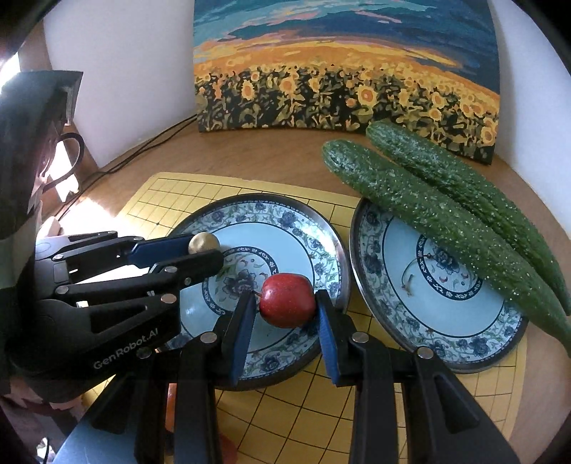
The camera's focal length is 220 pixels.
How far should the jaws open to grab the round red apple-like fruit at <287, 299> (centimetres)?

2.8 centimetres or so.

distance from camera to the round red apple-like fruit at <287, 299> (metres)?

Somewhere near 0.099 metres.

